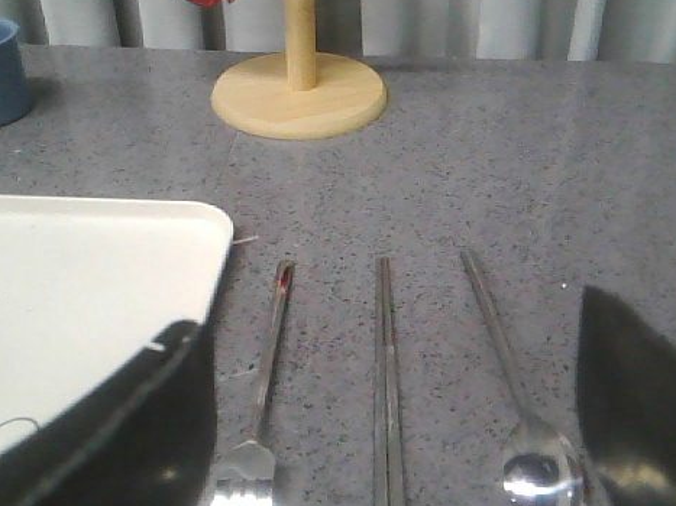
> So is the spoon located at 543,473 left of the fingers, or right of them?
right
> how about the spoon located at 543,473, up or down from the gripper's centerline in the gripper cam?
down
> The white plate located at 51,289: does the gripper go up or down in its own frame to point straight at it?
down
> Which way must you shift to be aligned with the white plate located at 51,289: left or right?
left
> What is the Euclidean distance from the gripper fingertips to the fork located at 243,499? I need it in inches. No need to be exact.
9
